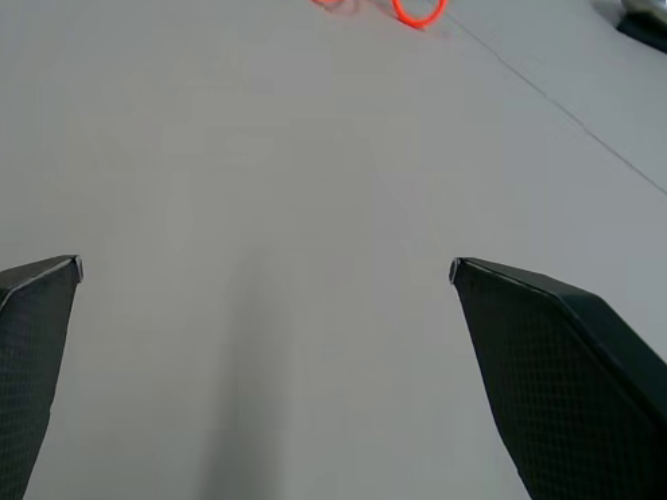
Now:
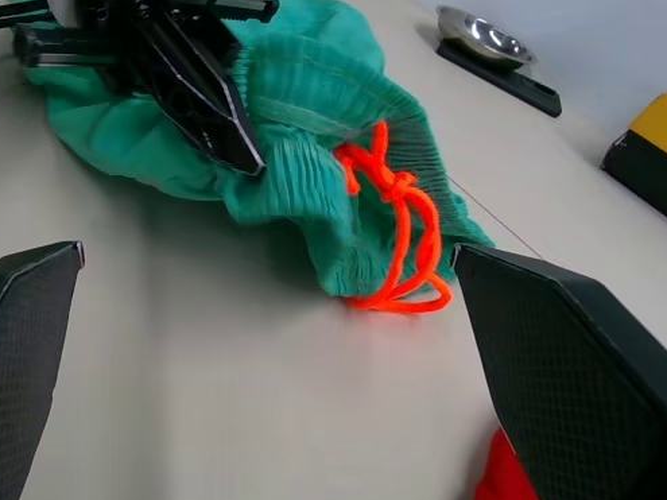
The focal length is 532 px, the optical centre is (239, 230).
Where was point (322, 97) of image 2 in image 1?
moved
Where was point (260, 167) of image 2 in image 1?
moved
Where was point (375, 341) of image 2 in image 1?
hidden
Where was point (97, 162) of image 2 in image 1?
moved
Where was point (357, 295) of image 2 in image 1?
moved
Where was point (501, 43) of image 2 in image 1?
out of view
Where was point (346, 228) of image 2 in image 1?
moved
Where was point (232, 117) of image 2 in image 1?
moved
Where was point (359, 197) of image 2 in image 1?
moved
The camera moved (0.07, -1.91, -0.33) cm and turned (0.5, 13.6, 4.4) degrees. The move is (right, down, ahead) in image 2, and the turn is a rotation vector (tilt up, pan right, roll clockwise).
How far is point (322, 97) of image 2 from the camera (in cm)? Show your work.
In image 1: it moved, so can't triangulate
Depth ≈ 20.2 cm
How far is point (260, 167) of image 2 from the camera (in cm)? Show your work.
In image 1: it moved, so can't triangulate
Depth ≈ 17.8 cm
